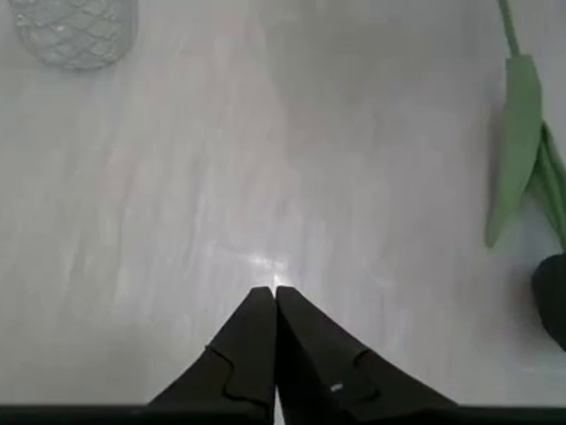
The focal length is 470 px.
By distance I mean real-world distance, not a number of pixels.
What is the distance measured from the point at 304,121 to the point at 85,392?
159mm

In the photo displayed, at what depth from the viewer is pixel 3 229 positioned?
0.596 feet

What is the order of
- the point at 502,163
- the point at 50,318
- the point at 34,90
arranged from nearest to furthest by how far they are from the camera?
1. the point at 50,318
2. the point at 34,90
3. the point at 502,163

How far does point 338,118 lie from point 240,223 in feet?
0.253

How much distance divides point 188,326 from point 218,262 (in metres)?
0.031

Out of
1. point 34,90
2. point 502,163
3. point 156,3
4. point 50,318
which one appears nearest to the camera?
point 50,318

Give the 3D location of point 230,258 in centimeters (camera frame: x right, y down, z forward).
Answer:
(-2.4, 2.1, 20.7)

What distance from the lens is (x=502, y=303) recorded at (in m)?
0.242

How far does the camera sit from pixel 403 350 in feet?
0.721

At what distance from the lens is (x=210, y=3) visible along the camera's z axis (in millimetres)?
243

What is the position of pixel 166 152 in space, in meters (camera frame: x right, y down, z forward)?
(-0.054, -0.028, 0.213)

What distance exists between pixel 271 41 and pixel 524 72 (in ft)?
0.479

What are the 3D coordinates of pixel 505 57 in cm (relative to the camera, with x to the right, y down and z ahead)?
(12.8, -9.0, 29.1)

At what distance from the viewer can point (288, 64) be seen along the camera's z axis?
0.246m

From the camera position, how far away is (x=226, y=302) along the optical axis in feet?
0.661

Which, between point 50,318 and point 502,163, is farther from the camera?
point 502,163

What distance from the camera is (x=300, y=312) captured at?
0.090 meters

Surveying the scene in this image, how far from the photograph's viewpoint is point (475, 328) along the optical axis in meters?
0.234

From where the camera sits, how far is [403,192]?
244 mm

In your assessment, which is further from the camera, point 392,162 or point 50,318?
point 392,162

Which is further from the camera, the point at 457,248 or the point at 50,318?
the point at 457,248

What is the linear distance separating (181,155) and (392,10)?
0.497ft

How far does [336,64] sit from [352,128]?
3.7 cm
